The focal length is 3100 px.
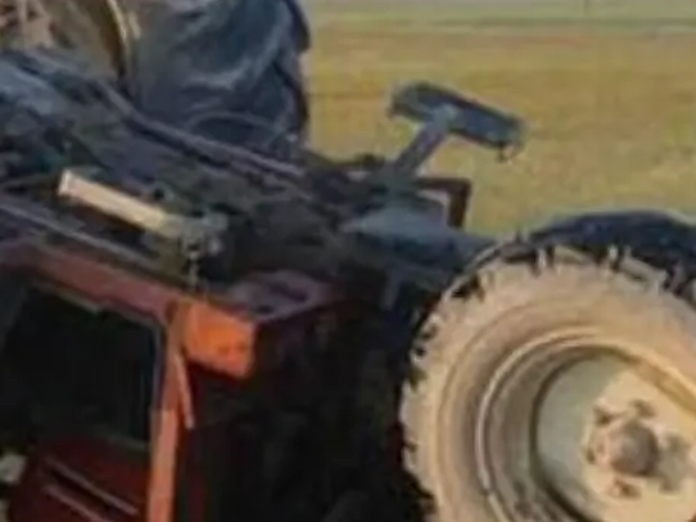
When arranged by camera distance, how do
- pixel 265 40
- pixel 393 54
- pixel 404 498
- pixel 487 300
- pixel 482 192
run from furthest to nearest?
1. pixel 393 54
2. pixel 482 192
3. pixel 265 40
4. pixel 404 498
5. pixel 487 300

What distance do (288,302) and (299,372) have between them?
226mm

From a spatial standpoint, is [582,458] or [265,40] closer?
[582,458]

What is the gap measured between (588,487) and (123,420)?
1336 mm

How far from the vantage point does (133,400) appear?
6.42m

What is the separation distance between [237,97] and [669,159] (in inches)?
999

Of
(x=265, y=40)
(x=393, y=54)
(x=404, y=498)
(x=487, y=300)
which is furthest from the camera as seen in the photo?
(x=393, y=54)

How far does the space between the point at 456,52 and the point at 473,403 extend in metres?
71.0

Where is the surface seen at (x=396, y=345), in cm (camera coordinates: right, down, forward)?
(10, 17, 624)

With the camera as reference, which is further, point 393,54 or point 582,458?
point 393,54

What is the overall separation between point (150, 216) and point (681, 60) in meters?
61.8

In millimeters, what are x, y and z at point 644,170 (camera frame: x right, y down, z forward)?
(2976, -905, 31189)

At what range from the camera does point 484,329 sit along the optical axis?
5380 mm

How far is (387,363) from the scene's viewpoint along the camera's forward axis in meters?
6.24

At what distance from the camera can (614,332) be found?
17.3 feet

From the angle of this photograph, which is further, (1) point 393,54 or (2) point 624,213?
(1) point 393,54

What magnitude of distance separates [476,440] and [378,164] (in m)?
1.78

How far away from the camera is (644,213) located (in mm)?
5425

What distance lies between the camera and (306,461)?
6.39m

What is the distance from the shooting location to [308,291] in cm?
606

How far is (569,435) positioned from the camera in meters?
5.43

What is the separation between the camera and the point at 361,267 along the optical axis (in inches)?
244

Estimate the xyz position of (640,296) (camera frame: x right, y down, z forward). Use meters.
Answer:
(0.49, 0.06, 5.22)
